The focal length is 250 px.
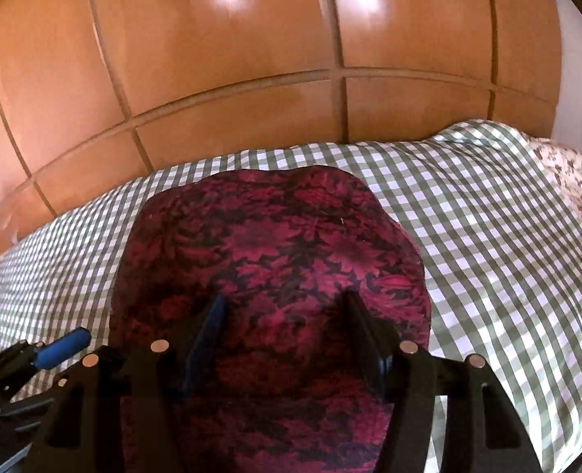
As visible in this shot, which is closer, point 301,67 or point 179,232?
point 179,232

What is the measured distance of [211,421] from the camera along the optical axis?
7.7 centimetres

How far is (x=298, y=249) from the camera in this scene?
109 mm

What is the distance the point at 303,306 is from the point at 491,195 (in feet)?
1.139

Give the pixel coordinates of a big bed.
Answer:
(485, 217)

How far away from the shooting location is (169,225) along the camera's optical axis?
11.5 cm

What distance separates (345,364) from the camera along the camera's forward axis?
0.093m

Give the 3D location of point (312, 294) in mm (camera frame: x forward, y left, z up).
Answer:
(104, -9, -24)

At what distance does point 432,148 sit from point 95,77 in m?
0.601

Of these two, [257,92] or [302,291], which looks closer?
[302,291]

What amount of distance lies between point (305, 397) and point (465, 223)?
27.7cm

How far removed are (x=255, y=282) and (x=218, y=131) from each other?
1.231 ft

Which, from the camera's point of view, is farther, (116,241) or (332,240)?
(116,241)

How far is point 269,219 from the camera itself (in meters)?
0.116

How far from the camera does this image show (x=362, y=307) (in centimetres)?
9.6

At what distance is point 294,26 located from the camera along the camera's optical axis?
0.274m

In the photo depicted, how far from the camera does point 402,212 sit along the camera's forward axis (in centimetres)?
26.8

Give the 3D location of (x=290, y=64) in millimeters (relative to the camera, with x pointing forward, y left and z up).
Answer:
(321, -2, 265)
